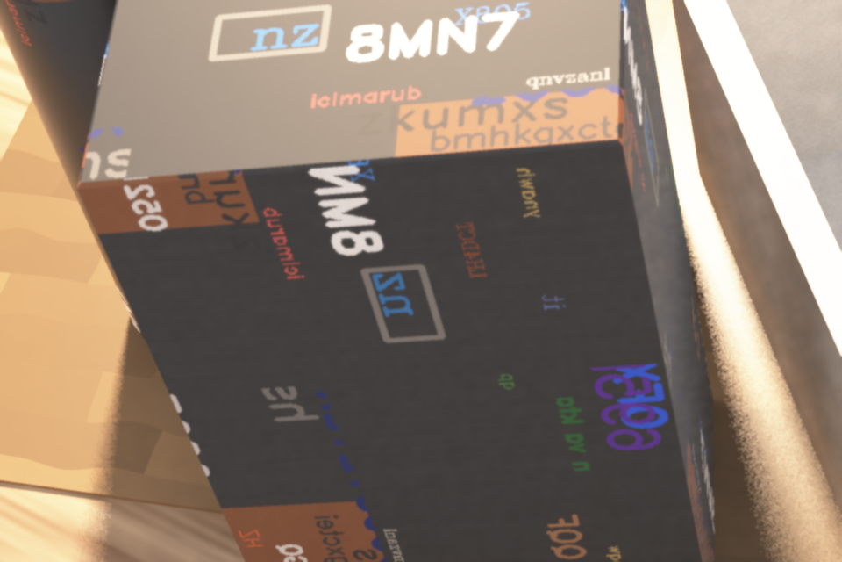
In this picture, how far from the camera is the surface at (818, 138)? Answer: 59.7 centimeters.
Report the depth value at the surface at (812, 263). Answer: 48.8 centimeters.
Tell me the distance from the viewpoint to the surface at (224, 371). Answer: 46.5 centimeters.
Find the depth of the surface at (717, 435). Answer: 55.8 centimeters.
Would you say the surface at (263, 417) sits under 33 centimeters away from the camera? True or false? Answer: False.
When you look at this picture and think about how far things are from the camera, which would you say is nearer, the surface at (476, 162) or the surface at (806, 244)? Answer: The surface at (476, 162).
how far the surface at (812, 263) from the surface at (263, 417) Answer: 11.4 centimeters.
